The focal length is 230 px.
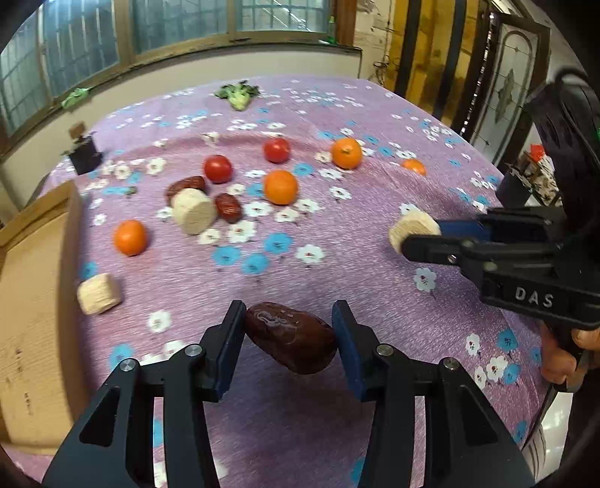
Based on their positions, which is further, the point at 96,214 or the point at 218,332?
the point at 96,214

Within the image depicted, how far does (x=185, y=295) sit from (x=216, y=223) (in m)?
0.072

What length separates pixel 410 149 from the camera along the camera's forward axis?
305 mm

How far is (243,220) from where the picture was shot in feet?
0.657

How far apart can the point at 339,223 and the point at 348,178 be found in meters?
0.074

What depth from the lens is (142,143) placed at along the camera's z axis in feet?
1.023

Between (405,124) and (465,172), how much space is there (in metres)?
0.162

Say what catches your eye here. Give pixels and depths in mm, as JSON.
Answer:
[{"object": "purple counter", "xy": [337, 262], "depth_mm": 175}, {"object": "dark date", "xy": [290, 338], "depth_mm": 95}]

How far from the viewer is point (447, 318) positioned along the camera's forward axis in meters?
0.144

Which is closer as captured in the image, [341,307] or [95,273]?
[341,307]

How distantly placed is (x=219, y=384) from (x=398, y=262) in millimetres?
162

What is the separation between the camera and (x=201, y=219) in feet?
0.597

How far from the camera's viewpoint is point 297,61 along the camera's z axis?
1020 mm

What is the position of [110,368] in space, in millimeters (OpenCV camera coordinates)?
(-127, 87, 112)

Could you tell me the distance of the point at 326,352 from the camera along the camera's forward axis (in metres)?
0.095

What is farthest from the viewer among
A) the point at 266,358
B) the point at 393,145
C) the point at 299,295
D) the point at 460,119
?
the point at 460,119

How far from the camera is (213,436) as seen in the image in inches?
3.76

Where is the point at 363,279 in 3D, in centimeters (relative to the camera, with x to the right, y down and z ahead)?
(5.6, 2.4, 16.6)
